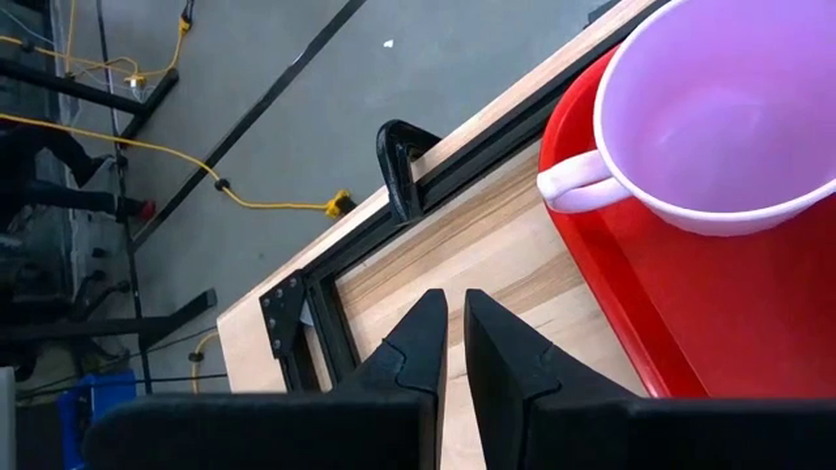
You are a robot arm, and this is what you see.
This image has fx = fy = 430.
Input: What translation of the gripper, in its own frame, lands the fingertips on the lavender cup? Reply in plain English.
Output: The fingertips will meet the lavender cup after a gripper-frame move of 13.5 cm to the right, 4.1 cm up and 12.6 cm forward.
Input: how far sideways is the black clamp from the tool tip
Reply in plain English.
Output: The side offset from the fingertips to the black clamp works out to 2.6 cm to the left.
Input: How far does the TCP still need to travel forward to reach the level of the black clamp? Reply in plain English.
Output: Counting only the direction the gripper points, the black clamp is ahead of the jaw tips by 21.0 cm.
